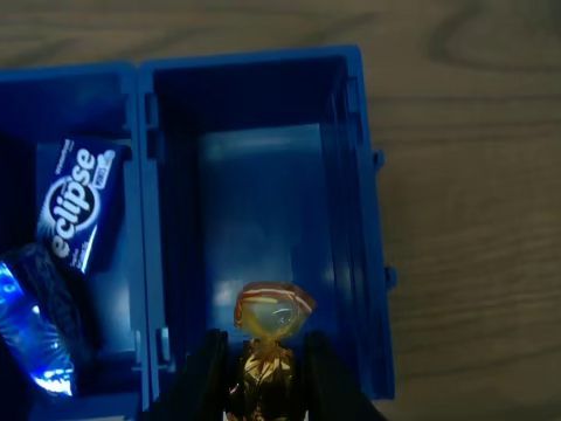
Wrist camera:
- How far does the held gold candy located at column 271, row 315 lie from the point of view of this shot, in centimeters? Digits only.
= 9.4
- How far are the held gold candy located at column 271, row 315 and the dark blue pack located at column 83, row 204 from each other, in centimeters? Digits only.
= 16.5
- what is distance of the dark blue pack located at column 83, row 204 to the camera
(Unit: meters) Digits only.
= 0.214
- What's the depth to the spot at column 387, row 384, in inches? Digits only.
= 6.0
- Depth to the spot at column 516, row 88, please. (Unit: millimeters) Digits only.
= 263
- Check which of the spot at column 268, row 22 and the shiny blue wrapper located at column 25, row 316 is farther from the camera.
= spot at column 268, row 22
